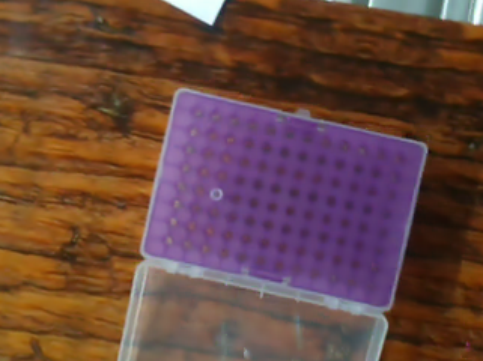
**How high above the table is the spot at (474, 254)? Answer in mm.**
0

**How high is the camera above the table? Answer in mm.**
365

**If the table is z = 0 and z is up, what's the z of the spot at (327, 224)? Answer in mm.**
45

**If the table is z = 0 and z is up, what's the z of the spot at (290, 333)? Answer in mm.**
0

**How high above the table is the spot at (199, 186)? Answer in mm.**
44

